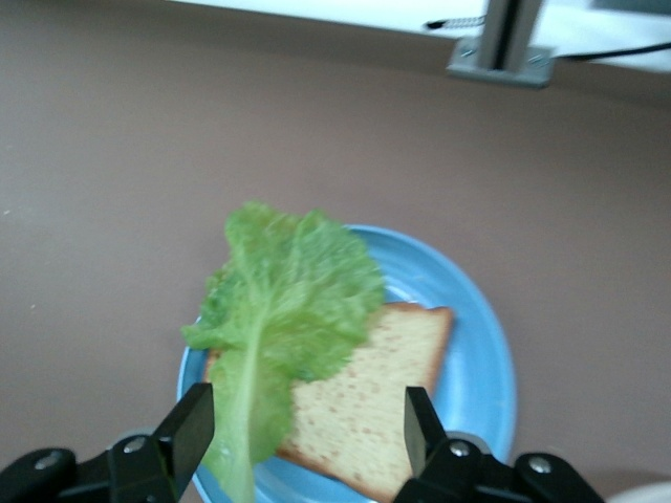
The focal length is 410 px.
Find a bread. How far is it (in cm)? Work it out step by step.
Location: (346, 437)
Opposite edges: (339, 479), (387, 304)
Apparent span = sqrt((387 - 339)**2 + (479 - 304)**2) = 181 px
Real span ~ 10.2 cm
Distance from the camera = focal length * real span / apparent span = 410 * 10.2 / 181 = 23.1 cm
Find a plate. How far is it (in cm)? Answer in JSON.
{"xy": [474, 398], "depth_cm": 23.5}
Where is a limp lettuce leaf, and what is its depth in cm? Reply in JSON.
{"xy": [289, 303], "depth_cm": 23.8}
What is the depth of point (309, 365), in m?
0.243
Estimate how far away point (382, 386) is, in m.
0.237
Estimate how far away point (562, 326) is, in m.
0.257
